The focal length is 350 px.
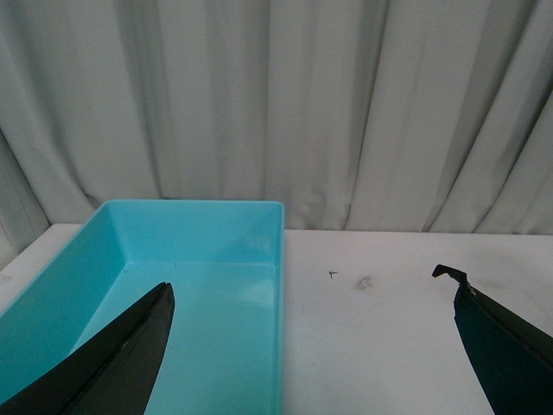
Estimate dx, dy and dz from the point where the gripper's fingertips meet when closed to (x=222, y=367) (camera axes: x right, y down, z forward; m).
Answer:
(-0.066, 0.144, 0.266)

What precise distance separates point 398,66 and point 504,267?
1.118 ft

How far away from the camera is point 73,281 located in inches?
15.63

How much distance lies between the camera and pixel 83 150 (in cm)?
52.0

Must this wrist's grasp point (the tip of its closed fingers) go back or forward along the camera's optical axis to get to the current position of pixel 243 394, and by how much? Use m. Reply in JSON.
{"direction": "forward", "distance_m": 0.239}

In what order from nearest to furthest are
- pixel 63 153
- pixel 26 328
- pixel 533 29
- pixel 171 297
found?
pixel 171 297 → pixel 26 328 → pixel 533 29 → pixel 63 153

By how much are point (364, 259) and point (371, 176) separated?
0.415ft

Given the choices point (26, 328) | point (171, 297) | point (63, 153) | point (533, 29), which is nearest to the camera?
point (171, 297)

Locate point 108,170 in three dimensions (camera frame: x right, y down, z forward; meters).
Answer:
(-0.260, -0.065, 0.532)

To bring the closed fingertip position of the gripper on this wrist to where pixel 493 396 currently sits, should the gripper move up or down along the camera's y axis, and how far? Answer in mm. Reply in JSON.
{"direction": "down", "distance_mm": 24}

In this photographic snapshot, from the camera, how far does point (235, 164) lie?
52.2cm

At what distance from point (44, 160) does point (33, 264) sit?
0.524ft

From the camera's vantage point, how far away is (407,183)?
519mm

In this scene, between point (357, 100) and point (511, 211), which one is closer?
point (357, 100)

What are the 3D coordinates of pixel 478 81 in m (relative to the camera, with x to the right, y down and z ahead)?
(0.260, -0.168, 0.440)

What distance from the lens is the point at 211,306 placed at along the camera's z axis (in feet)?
1.452

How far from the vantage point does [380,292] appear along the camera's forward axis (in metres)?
0.468

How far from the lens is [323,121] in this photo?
0.467m

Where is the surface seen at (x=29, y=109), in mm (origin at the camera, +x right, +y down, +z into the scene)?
(-335, -140, 464)

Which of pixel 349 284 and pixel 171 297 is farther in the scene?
pixel 349 284

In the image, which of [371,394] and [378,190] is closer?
[371,394]

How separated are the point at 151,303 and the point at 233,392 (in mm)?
301

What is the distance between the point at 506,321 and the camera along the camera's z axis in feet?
0.265

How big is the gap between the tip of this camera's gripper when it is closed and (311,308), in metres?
0.359

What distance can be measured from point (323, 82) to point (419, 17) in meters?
0.126

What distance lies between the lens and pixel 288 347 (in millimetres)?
391

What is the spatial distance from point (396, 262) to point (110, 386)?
0.505 metres
